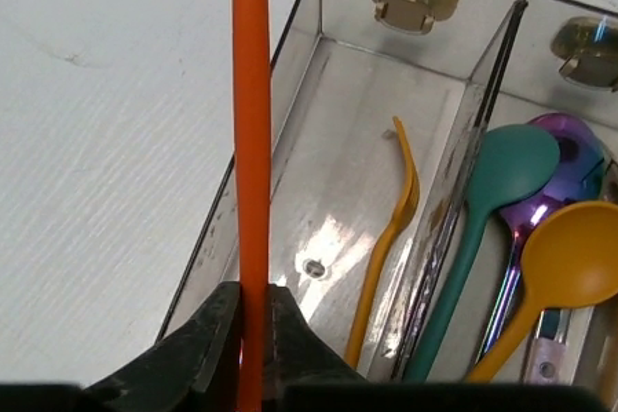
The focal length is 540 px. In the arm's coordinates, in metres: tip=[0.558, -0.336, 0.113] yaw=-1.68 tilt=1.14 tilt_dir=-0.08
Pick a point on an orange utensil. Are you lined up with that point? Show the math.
Orange utensil: at (251, 55)
Spot straight below the gripper: (253, 297)
Gap right in the picture ≈ 0.002 m
Gap up in the picture ≈ 0.055 m
Picture right, in the arm's axes = (cos(yaw), sin(yaw)) = (cos(-1.68), sin(-1.68)) = (-0.109, -0.994)
Picture up, in the arm's axes = (-sin(yaw), cos(yaw)) = (0.994, -0.109)
Move = gap right × picture right + gap up × picture up = 0.002 × (-0.109, -0.994) + 0.055 × (0.994, -0.109) = (0.054, -0.008) m
New position = tip + move = (0.558, -0.336) + (0.054, -0.008) = (0.612, -0.344) m
Length of the move = √(0.054² + (-0.008)²) = 0.055 m
Lined up (within 0.02 m)? 0.055 ≥ 0.02, so no
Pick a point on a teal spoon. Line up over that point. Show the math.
Teal spoon: at (518, 159)
Spot straight below the gripper: (253, 297)
Gap right in the picture ≈ 0.101 m
Gap up in the picture ≈ 0.066 m
Picture right, in the arm's axes = (cos(yaw), sin(yaw)) = (cos(-1.68), sin(-1.68)) = (-0.109, -0.994)
Picture up, in the arm's axes = (-sin(yaw), cos(yaw)) = (0.994, -0.109)
Move = gap right × picture right + gap up × picture up = 0.101 × (-0.109, -0.994) + 0.066 × (0.994, -0.109) = (0.055, -0.108) m
New position = tip + move = (0.558, -0.336) + (0.055, -0.108) = (0.613, -0.444) m
Length of the move = √(0.055² + (-0.108)²) = 0.121 m
Lined up before the move (within 0.02 m)? 0.121 ≥ 0.02, so no
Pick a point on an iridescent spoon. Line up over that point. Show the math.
Iridescent spoon: at (576, 182)
Spot straight below the gripper: (253, 297)
Gap right in the picture ≈ 0.121 m
Gap up in the picture ≈ 0.053 m
Picture right, in the arm's axes = (cos(yaw), sin(yaw)) = (cos(-1.68), sin(-1.68)) = (-0.109, -0.994)
Picture up, in the arm's axes = (-sin(yaw), cos(yaw)) = (0.994, -0.109)
Move = gap right × picture right + gap up × picture up = 0.121 × (-0.109, -0.994) + 0.053 × (0.994, -0.109) = (0.039, -0.126) m
New position = tip + move = (0.558, -0.336) + (0.039, -0.126) = (0.597, -0.462) m
Length of the move = √(0.039² + (-0.126)²) = 0.132 m
Lined up before the move (within 0.02 m)? 0.132 ≥ 0.02, so no
